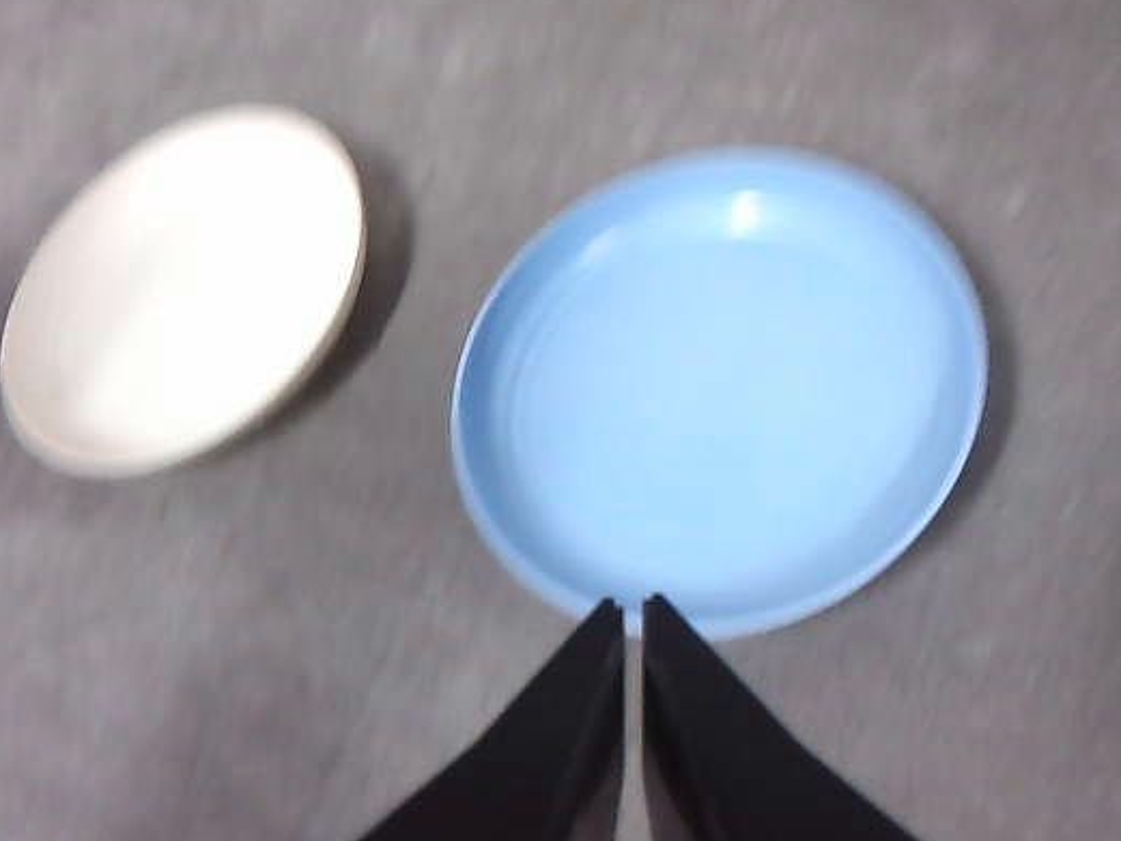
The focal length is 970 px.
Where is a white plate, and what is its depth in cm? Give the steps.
Position in the image: (188, 291)
Edge pixels: (29, 448), (336, 141)
Size in pixels = √((336 - 29)² + (448 - 141)²) = 434 px
Actual size ≈ 19.8 cm
Depth = focal length · actual size / size in pixels = 970 · 19.8 / 434 = 44.3 cm
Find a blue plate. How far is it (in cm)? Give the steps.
Position in the image: (719, 394)
Edge pixels: (455, 394), (984, 394)
Size in pixels = 984 - 455 = 529 px
Actual size ≈ 19.9 cm
Depth = focal length · actual size / size in pixels = 970 · 19.9 / 529 = 36.5 cm
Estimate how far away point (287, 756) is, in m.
0.367
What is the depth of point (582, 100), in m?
0.470
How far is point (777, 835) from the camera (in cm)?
7.2
